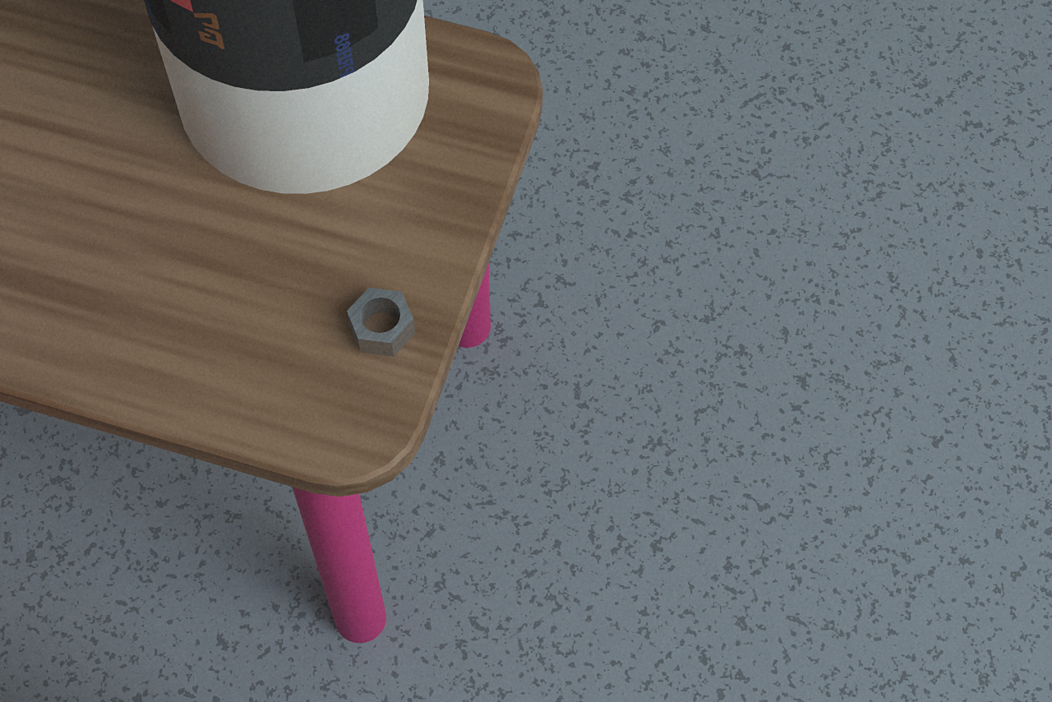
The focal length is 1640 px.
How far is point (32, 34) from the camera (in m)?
0.40
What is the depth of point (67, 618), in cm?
47.4
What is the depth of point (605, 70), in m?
0.56
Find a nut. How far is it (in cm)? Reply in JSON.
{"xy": [377, 305], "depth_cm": 36.2}
